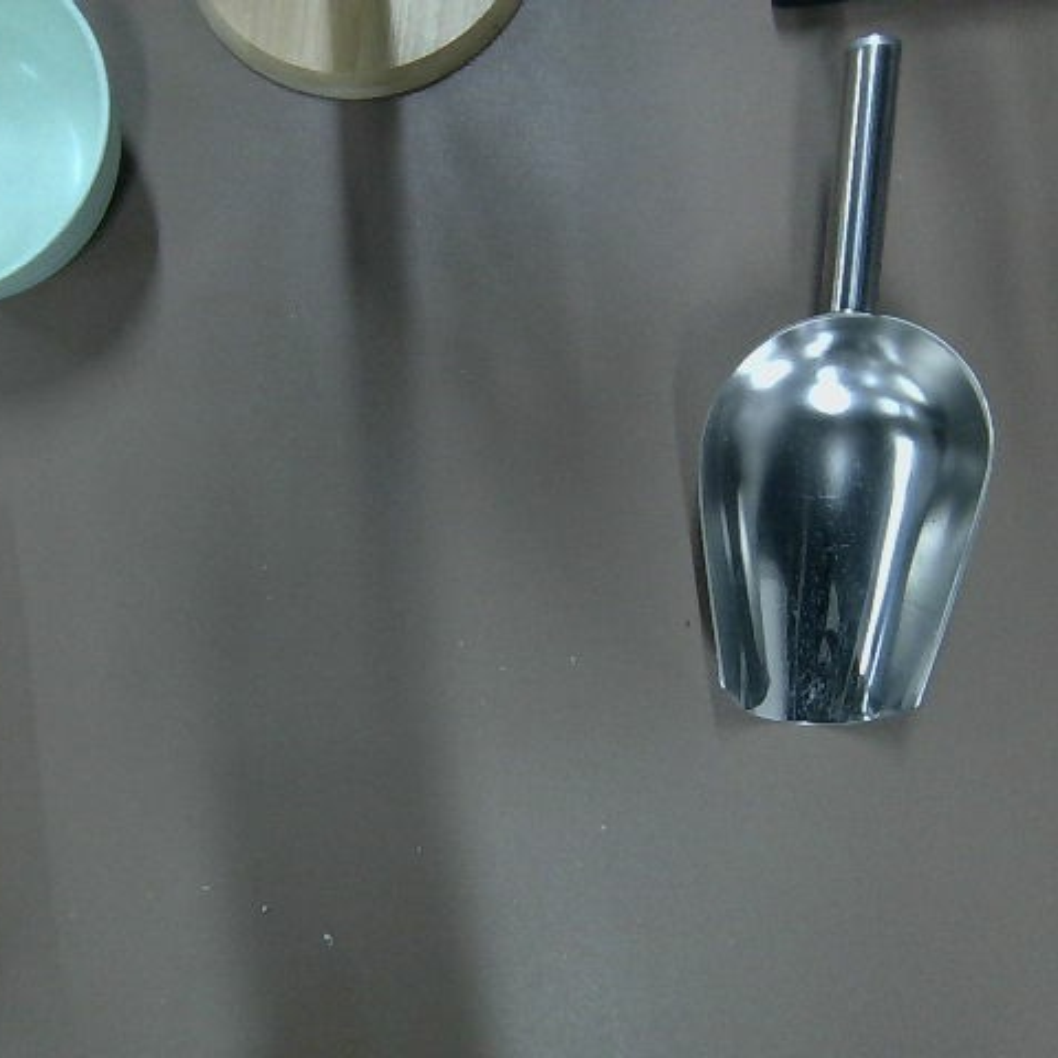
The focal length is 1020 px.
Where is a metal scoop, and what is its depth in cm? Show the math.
Pixel: (849, 435)
Edges: (748, 355), (990, 422)
Size in pixels = √((990 - 748)² + (422 - 355)²) = 251 px
Real size ≈ 8.1 cm
Distance = focal length × real size / size in pixels = 1020 × 8.1 / 251 = 32.9 cm
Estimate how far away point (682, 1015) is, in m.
0.37
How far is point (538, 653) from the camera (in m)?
0.39
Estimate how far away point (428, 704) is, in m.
0.39
